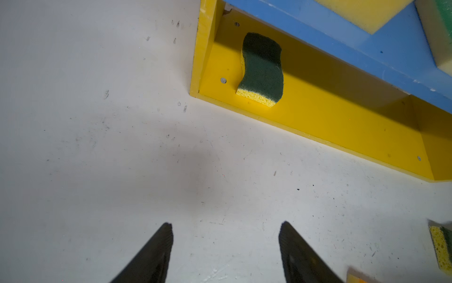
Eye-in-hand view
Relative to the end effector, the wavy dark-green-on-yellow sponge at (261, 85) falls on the right.
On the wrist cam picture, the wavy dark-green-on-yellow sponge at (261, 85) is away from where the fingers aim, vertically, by 47 mm up.
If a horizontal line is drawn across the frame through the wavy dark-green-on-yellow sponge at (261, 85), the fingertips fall below it.
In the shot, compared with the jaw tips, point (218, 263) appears lower.
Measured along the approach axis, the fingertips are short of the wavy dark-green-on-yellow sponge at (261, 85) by 181 mm.
